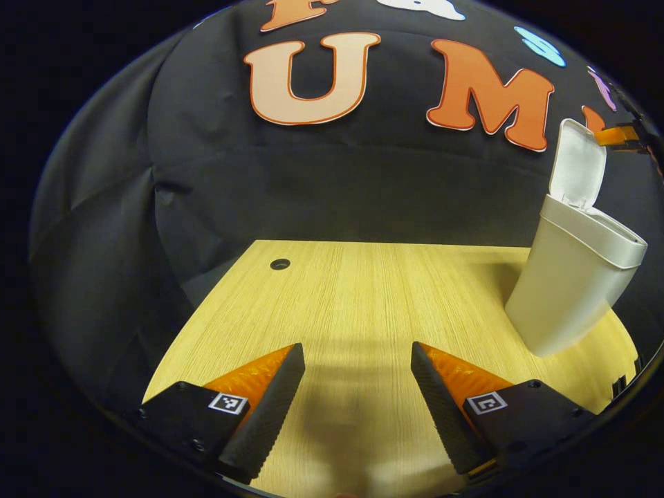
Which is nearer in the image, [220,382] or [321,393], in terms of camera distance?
[220,382]

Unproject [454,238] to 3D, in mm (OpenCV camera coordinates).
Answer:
(318, -32, 516)

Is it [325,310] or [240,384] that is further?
[325,310]

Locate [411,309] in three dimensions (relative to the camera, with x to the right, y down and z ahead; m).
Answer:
(0.132, 0.116, 0.340)

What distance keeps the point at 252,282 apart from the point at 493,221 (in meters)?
0.608

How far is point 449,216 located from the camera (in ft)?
1.581

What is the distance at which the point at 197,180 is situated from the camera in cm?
48.3

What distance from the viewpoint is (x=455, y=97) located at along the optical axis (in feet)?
1.014

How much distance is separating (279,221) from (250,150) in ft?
0.721

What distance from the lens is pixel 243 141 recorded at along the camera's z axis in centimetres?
43.2

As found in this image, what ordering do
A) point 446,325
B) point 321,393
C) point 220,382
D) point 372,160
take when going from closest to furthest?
point 220,382 → point 321,393 → point 446,325 → point 372,160

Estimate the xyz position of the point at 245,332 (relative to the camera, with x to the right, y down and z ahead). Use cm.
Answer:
(-14.0, 14.7, 31.0)

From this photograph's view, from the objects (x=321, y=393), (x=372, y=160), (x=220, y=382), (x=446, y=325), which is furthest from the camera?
(x=372, y=160)

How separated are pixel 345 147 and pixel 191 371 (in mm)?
543

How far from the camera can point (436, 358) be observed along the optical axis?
10.7 centimetres

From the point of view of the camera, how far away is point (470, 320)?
0.974ft

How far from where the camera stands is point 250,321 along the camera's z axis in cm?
33.1

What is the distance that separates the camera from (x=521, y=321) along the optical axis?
246 mm

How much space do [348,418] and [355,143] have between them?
53.0 cm

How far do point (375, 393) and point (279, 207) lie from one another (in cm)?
48.6

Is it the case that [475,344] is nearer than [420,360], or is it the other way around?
[420,360]

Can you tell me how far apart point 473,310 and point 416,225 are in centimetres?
27.6

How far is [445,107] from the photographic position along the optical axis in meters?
0.332
